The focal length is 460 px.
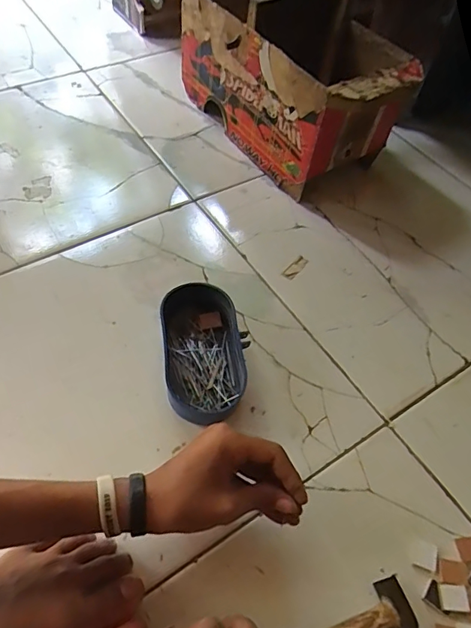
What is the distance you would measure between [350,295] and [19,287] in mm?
414

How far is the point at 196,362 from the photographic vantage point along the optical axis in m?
0.51

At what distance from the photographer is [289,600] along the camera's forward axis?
1.324ft

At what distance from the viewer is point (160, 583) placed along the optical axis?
401mm

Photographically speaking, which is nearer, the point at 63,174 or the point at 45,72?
the point at 63,174

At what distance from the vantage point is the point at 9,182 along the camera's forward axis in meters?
0.65

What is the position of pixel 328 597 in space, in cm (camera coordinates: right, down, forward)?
(8.0, 24.4, 40.6)

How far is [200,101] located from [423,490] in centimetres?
67.2

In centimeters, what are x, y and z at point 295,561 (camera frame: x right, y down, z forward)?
(5.3, 22.2, 42.2)

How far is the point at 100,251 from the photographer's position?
1.961ft

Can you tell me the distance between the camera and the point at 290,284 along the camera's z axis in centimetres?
60.0

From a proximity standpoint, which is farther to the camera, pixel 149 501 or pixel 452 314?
pixel 452 314

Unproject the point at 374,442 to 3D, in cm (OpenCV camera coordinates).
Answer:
(14.5, 13.4, 49.1)

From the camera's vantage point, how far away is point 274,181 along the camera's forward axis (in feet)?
2.31

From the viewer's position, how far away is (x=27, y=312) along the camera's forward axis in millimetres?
536

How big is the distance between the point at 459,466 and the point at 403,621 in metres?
0.16

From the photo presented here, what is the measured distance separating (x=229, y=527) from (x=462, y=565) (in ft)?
0.69

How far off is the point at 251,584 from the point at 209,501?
0.11 metres

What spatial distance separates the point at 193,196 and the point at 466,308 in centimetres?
40.2

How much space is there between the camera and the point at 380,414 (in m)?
0.51

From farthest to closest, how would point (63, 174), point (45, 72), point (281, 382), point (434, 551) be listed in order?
point (45, 72) → point (63, 174) → point (281, 382) → point (434, 551)

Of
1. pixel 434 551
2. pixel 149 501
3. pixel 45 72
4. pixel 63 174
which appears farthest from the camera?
pixel 45 72
